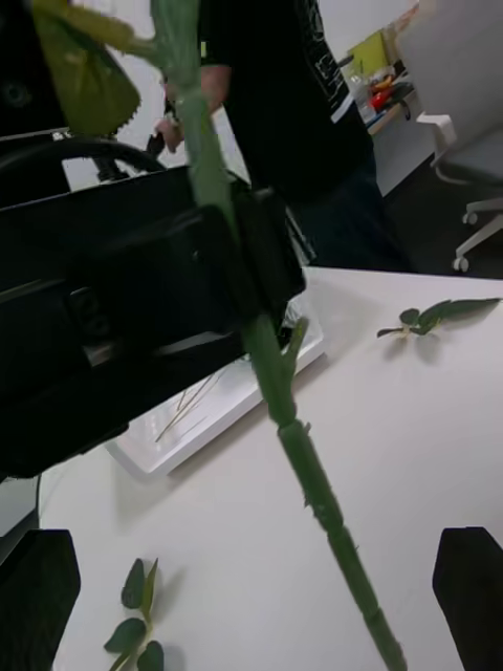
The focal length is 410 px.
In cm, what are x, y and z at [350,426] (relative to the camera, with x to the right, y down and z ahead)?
(12.6, 10.8, 49.6)

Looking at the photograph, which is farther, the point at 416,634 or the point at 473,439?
the point at 473,439

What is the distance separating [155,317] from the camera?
3.50 inches

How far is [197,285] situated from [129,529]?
1.947ft

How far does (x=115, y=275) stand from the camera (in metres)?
0.09

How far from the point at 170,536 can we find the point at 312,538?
0.666ft

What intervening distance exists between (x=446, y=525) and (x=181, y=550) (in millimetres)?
302

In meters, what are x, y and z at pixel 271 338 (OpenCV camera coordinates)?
(0.005, 0.000, 0.079)

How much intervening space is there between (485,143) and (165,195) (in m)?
1.88

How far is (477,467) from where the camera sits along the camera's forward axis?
1.232 feet

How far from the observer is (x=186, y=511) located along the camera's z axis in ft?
1.77

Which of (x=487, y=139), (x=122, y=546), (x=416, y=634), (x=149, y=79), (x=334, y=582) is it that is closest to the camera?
(x=416, y=634)

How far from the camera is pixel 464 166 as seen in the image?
5.027 ft

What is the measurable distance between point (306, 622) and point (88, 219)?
15.02 inches

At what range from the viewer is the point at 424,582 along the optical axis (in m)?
0.33

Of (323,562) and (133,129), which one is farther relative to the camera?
(133,129)

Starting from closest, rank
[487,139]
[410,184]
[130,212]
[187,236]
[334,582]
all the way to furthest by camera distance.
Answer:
[187,236] → [130,212] → [334,582] → [487,139] → [410,184]

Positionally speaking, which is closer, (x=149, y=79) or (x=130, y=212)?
(x=130, y=212)

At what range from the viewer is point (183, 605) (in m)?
0.43

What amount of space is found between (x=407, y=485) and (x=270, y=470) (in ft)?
0.56

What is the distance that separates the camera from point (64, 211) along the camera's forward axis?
0.11 metres

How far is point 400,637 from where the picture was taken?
309 millimetres

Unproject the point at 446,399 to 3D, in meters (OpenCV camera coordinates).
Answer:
(0.220, 0.069, 0.449)
